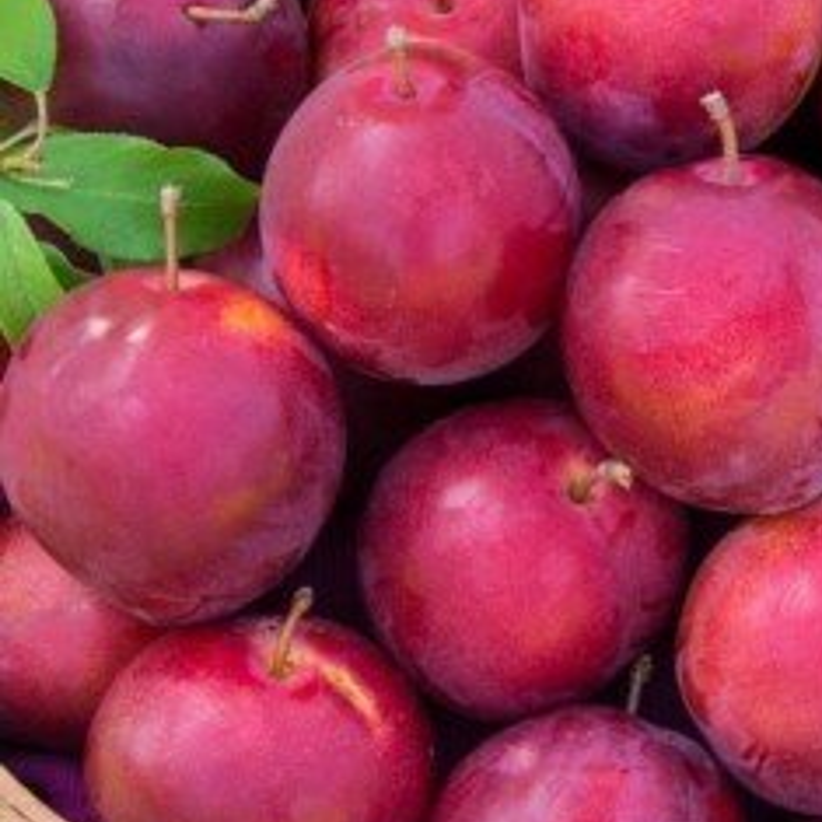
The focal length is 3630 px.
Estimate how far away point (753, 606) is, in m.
0.51
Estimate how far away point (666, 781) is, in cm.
51.8
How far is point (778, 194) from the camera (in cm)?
51.3
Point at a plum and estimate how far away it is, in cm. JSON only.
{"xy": [732, 330], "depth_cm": 50.6}
